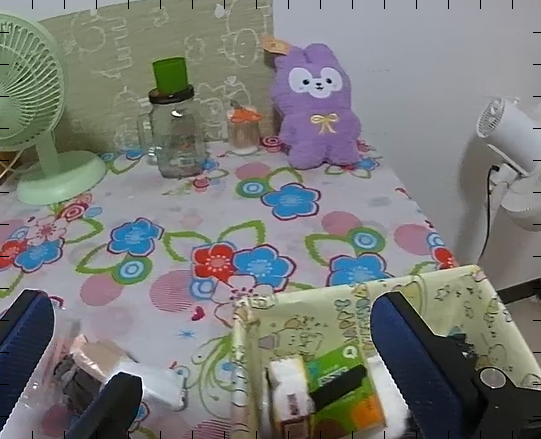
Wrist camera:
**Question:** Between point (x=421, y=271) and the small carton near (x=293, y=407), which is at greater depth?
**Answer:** point (x=421, y=271)

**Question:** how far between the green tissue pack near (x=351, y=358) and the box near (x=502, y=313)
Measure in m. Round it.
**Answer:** 0.12

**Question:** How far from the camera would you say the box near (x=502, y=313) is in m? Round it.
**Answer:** 0.23

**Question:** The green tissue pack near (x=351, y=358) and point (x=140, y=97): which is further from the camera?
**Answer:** point (x=140, y=97)

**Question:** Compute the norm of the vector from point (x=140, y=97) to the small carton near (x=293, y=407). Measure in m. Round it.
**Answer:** 0.62

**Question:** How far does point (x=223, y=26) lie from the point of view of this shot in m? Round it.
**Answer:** 0.61

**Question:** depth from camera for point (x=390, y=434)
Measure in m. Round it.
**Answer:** 0.24

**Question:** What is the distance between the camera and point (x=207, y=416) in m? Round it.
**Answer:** 0.28

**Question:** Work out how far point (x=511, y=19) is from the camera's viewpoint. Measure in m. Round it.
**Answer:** 0.64

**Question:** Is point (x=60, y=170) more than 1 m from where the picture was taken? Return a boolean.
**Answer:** False

